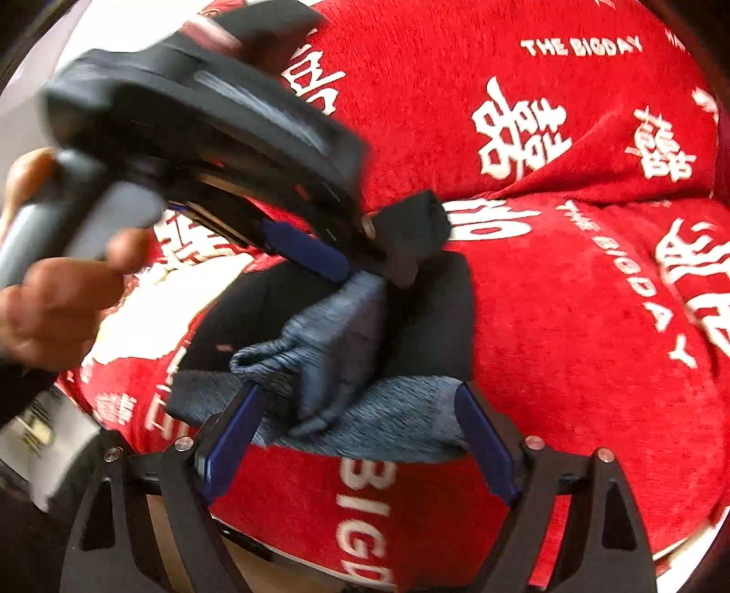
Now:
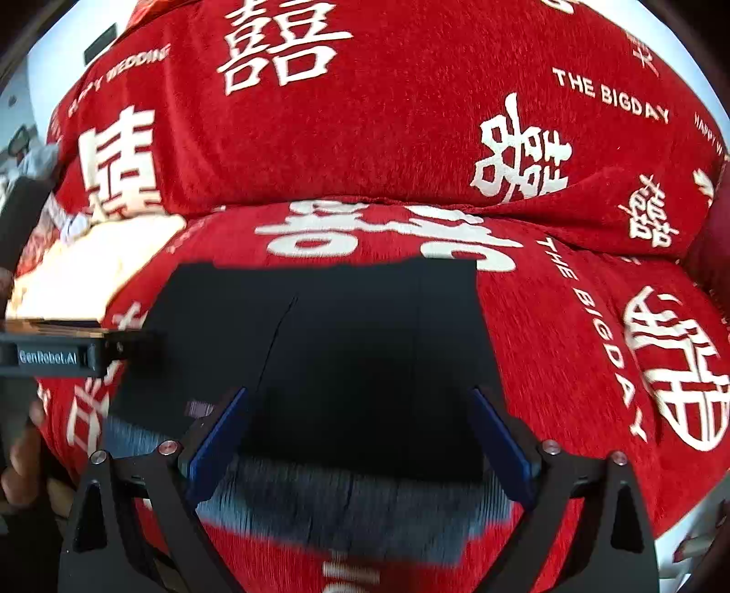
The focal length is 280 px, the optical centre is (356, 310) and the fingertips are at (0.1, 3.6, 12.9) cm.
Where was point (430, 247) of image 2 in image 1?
[453, 231]
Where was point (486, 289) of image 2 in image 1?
[498, 253]
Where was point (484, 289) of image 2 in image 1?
[496, 253]
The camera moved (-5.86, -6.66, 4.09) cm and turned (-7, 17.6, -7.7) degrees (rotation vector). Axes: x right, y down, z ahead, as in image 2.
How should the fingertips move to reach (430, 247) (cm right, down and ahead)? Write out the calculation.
Match in image 1: (453, 231)
Lens distortion: too large to triangulate
Depth by eye ≈ 34.5 cm
Right of the camera ≈ 9.6 cm
Down from the camera ≈ -8.2 cm
Offset = (right, down, depth) − fingertips = (9.6, -8.2, 34.5) − (0.1, 3.6, 12.9) = (9.5, -11.8, 21.6) cm
Would the fingertips close on that exact spot? no
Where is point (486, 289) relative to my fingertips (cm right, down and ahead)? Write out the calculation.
Match in image 1: (498, 253)
Lens distortion: too large to triangulate
Depth by eye ≈ 28.5 cm
Right of the camera ≈ 14.4 cm
Down from the camera ≈ -2.3 cm
Offset = (right, down, depth) − fingertips = (14.4, -2.3, 28.5) − (0.1, 3.6, 12.9) = (14.3, -5.9, 15.6) cm
Would the fingertips close on that exact spot? no
